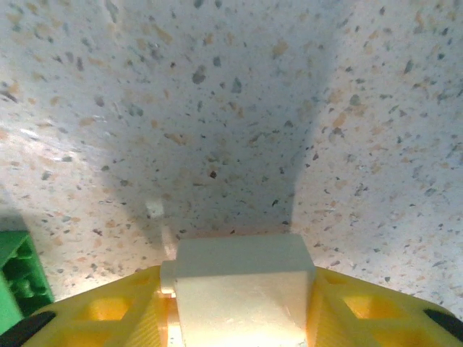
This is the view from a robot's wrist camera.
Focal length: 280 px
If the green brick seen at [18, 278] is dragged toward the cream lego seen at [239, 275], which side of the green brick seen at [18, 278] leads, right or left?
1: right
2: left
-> 1
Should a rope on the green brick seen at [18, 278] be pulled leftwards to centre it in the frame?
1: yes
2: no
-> 2
